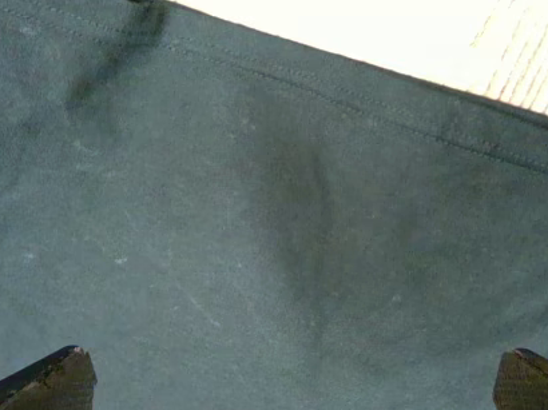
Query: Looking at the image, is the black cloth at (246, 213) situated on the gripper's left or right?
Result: Left!
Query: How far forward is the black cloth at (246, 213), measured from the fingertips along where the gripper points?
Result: Close to 12 cm.
